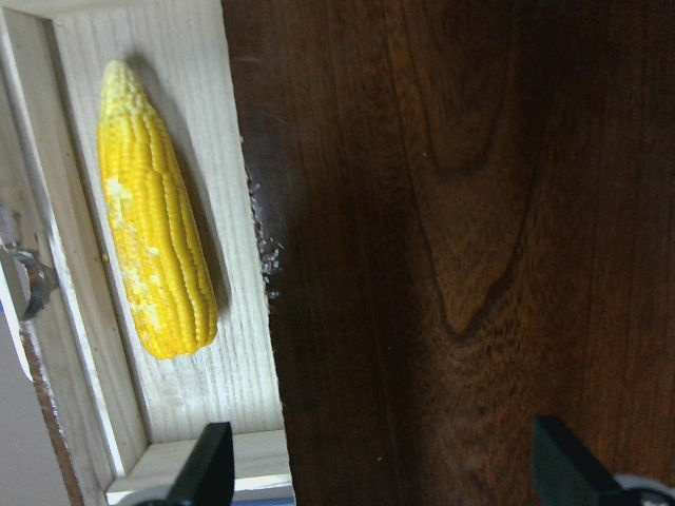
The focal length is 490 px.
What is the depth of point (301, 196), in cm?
23.5
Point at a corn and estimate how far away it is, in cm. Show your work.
Pixel: (155, 237)
Edges: (108, 63), (185, 353)
Span in the image = sqrt((185 - 108)^2 + (353 - 63)^2) = 300 px
Physical span ≈ 18.2 cm
Depth = focal length * physical span / span in the image = 490 * 18.2 / 300 = 29.7 cm
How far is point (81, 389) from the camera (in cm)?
31.4
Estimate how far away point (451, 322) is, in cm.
25.4
